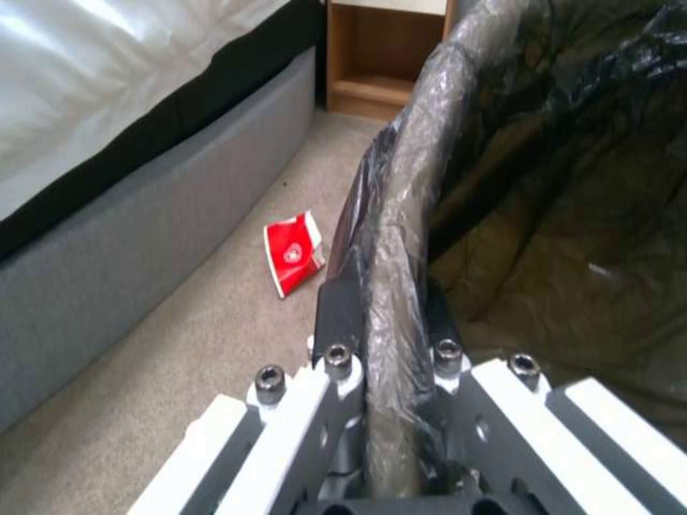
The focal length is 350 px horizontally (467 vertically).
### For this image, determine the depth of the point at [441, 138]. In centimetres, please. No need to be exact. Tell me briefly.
Roughly 13 centimeters.

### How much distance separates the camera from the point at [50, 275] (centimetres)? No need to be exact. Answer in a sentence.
I'd say 42 centimeters.

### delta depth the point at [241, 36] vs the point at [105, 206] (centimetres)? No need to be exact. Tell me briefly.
21 centimeters more distance.

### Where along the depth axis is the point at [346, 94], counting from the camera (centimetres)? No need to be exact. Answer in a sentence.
It's roughly 127 centimeters from the lens.

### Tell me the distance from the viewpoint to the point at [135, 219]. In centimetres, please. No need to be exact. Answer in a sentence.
The depth is 50 centimeters.

